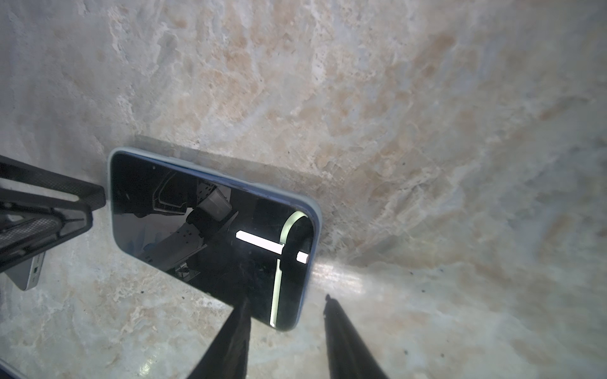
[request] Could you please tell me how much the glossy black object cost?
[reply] I can't tell from the photo.
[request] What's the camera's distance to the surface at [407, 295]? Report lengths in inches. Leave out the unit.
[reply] 4.4
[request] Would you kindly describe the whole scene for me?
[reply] A dark, glossy device that looks like a smartphone lies on a beige and grey marbled surface. Its shiny face shows reflections, including some bright lines. Dark gripper parts reach in from the left and bottom edges of the view.
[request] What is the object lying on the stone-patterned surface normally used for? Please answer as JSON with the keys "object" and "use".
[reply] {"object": "smartphone", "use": "making calls, sending messages and using apps"}
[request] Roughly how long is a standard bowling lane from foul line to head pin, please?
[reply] About 18 metres (60 feet).
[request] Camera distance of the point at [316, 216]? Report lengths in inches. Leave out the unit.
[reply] 4.6
